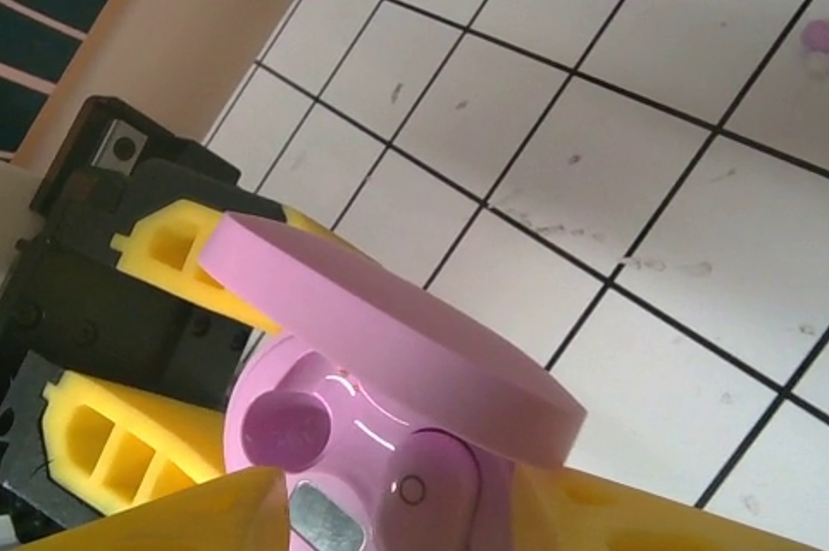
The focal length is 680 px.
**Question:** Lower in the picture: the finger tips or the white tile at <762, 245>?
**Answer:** In the picture, the finger tips appear lower than the white tile at <762, 245>.

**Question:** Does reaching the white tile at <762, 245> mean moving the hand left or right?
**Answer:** Right, no doubt.

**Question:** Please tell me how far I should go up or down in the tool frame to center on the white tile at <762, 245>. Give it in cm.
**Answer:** It's 7.5 cm down in the gripper's frame.

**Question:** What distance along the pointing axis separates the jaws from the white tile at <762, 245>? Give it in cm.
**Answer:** Looks like 23.2 cm.

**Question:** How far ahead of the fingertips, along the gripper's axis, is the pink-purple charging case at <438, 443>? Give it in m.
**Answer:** 0.009 m.

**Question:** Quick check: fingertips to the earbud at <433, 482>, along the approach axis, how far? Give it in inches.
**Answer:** 0.2 in.

